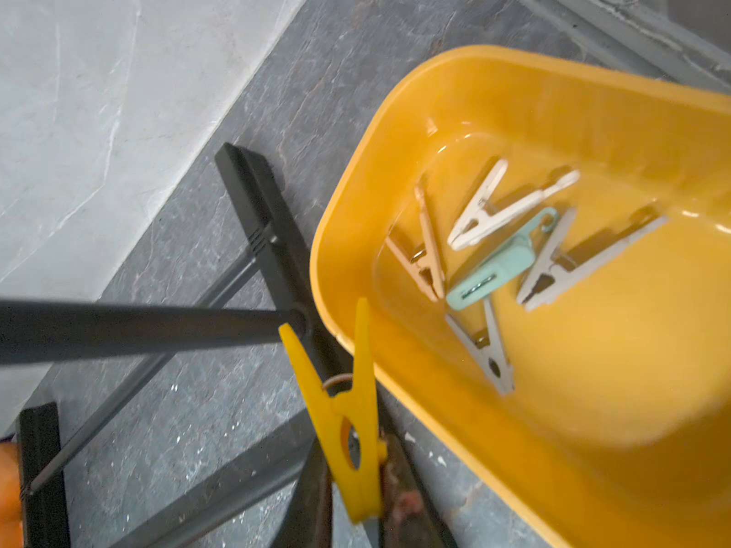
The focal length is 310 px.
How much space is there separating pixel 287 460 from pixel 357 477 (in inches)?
8.39

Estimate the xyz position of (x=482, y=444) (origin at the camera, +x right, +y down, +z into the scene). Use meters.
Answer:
(0.056, 0.077, 0.148)

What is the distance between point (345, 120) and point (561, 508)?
11.22 inches

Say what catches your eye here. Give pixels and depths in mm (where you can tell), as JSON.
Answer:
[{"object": "mint-green clip", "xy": [493, 276], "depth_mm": 181}, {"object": "small yellow bin", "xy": [531, 90], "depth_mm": 158}, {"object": "yellow clothespin", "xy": [346, 418]}]

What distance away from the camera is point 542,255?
18.0cm

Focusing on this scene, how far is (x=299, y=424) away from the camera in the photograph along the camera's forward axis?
0.863 ft

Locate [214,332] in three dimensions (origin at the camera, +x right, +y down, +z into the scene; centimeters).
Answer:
(-7.9, 2.8, 16.0)

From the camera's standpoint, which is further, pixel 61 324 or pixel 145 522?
pixel 145 522

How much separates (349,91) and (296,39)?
0.337 ft

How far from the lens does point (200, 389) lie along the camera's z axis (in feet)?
1.08

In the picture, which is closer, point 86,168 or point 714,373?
point 714,373

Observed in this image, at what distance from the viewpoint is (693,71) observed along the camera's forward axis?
0.627 feet

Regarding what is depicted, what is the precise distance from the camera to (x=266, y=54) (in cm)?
33.9

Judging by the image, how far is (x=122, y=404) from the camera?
36.2 centimetres

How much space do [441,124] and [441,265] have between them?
0.09m

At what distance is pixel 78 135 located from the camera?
314 millimetres

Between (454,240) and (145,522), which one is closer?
(454,240)

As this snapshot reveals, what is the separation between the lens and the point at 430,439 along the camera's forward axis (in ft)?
0.68
